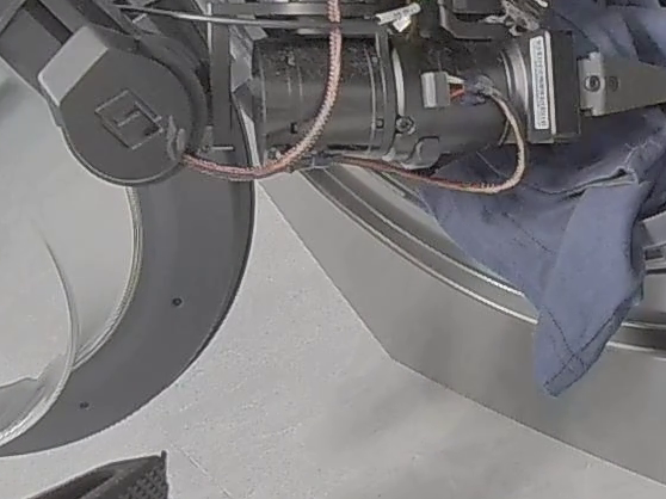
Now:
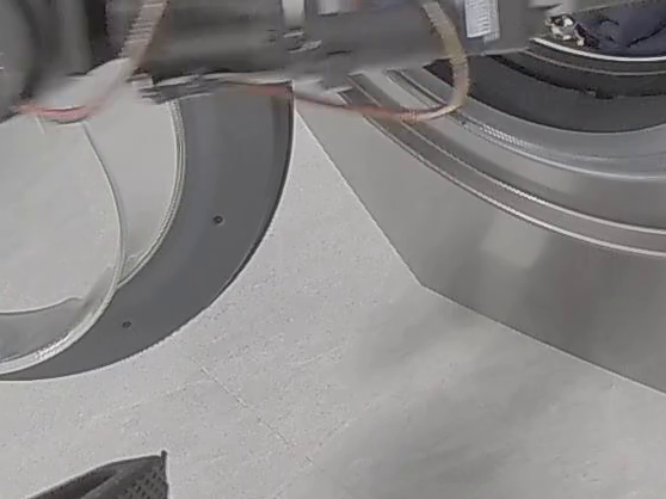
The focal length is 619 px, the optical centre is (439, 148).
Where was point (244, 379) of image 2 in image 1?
[210, 450]
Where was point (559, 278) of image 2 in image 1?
[530, 355]
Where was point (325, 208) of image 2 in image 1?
[290, 276]
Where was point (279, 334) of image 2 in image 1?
[247, 405]
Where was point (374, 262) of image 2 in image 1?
[344, 331]
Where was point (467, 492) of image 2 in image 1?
out of view
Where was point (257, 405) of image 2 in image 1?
[223, 478]
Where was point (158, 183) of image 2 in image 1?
[114, 264]
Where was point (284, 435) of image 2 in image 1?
out of view
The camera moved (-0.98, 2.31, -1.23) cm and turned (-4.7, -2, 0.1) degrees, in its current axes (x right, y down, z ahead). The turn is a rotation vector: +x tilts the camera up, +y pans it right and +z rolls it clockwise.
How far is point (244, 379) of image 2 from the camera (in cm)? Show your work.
Match in image 1: (210, 450)
Lens distortion: too large to triangulate
Estimated depth: about 76.9 cm
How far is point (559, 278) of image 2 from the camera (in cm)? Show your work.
Match in image 1: (530, 355)
Lens distortion: too large to triangulate
Estimated depth: about 48.1 cm
